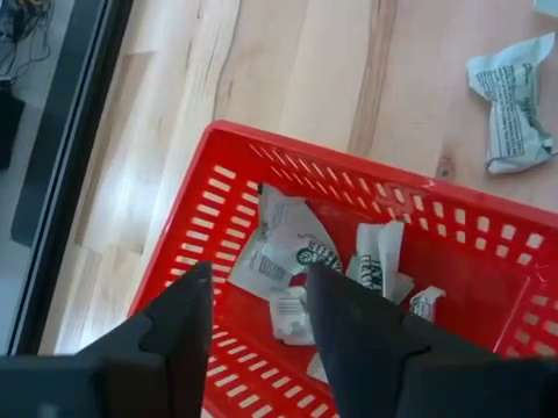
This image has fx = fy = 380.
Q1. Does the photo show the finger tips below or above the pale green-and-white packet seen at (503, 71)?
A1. Below

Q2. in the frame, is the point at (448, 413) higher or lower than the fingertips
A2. Lower

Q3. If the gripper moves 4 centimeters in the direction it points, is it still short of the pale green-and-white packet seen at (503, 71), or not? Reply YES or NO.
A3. YES

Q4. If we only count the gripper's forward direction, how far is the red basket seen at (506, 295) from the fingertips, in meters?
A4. Approximately 0.028 meters

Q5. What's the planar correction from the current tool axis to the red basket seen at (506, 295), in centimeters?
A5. 9.8 centimeters right and 2.4 centimeters down

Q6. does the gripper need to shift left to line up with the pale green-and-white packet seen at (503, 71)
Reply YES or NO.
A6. NO

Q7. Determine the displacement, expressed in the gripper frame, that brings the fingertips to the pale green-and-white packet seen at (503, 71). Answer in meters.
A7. 0.105 meters right, 0.058 meters up and 0.069 meters forward

